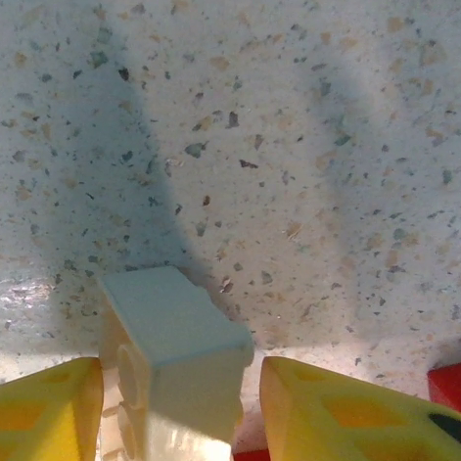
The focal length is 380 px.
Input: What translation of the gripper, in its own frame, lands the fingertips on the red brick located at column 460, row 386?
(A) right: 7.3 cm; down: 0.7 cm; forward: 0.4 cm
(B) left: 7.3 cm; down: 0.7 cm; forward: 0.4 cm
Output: A
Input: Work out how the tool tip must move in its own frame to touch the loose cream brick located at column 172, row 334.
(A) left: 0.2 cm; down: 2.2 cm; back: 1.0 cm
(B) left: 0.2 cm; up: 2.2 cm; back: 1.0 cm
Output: B
